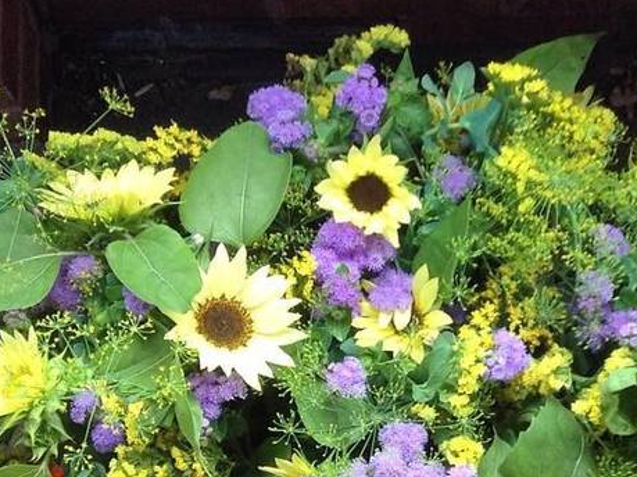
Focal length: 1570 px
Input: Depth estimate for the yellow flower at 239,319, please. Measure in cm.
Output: 96.3 cm
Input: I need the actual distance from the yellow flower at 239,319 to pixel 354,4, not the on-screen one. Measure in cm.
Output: 49.6 cm
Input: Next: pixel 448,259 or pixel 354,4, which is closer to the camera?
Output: pixel 448,259
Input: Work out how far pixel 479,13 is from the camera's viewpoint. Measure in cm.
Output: 138.4 cm
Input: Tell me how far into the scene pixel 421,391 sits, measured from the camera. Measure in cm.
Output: 98.9 cm
